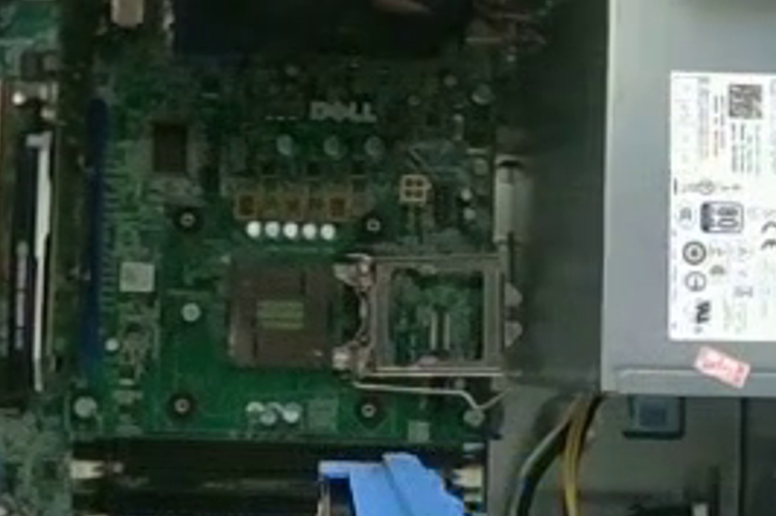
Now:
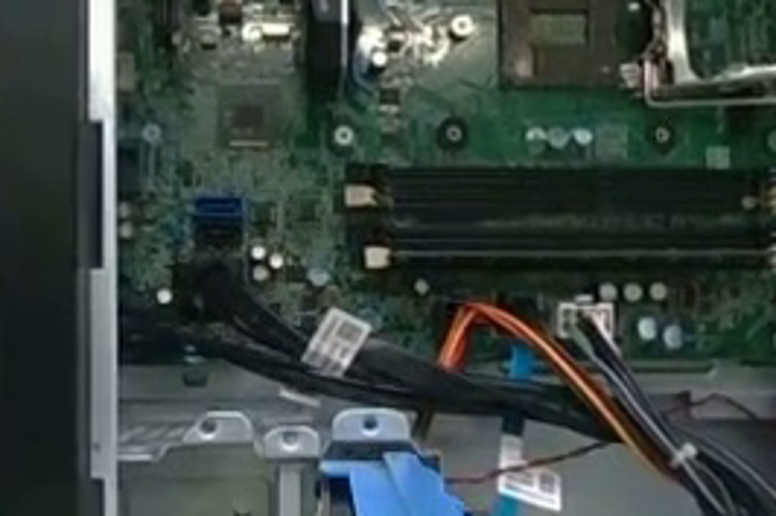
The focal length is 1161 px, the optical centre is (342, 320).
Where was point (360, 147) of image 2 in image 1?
[99, 415]
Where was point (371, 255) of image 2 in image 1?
out of view
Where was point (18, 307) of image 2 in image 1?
out of view
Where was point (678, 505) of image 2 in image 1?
out of view
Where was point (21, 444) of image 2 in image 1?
out of view
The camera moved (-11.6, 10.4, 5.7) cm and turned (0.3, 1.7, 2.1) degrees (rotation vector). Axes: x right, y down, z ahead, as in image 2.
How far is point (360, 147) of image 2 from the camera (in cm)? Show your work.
Match in image 1: (99, 415)
Lens distortion: small
Without the rotation = (99, 415) rotated by (-0.3, -1.7, -2.1) degrees = (66, 431)
Disparity in x = 66 − 360 = -294 px
Pixels from centre = 66 − 342 = -276 px
Depth = (focal length × move right − pixels from centre × move ahead) ÷ disparity = (1161 × (-11.6) − (-276) × 5.7) ÷ (-294) = (-13467.6 − (-1573.2)) ÷ (-294) = -11894.4 ÷ (-294) = 40.5 cm
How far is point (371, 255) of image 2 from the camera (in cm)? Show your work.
Match in image 1: out of view, so can't triangulate
Depth ≈ 38.0 cm
